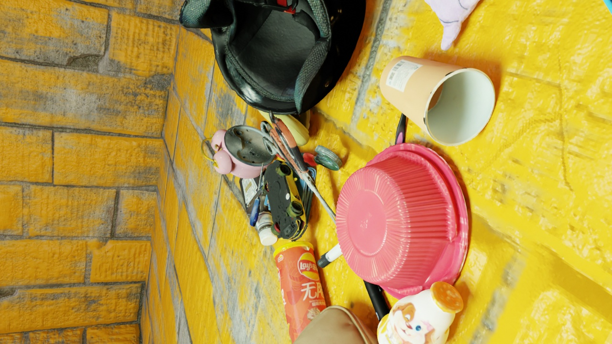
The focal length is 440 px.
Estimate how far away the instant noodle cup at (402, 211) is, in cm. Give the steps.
Opposite edges: (402, 143), (402, 297)
Real span across the line of sight ≈ 18.3 cm
Apparent span = 297 − 143 = 154 px
Distance = focal length × real span ÷ apparent span = 440 × 18.3 ÷ 154 = 52.3 cm
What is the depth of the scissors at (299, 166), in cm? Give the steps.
Opposite edges: (276, 117), (334, 222)
Real span across the line of sight ≈ 19.0 cm
Apparent span = √((334 − 276)² + (222 − 117)²) = 120 px
Distance = focal length × real span ÷ apparent span = 440 × 19.0 ÷ 120 = 69.7 cm
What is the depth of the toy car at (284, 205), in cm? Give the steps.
Opposite edges: (280, 161), (295, 240)
Real span across the line of sight ≈ 14.1 cm
Apparent span = √((295 − 280)² + (240 − 161)²) = 80 px
Distance = focal length × real span ÷ apparent span = 440 × 14.1 ÷ 80 = 77.5 cm
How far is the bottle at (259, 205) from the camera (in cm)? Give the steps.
Opposite edges: (250, 178), (266, 245)
Real span across the line of sight ≈ 15.3 cm
Apparent span = √((266 − 250)² + (245 − 178)²) = 69 px
Distance = focal length × real span ÷ apparent span = 440 × 15.3 ÷ 69 = 97.6 cm
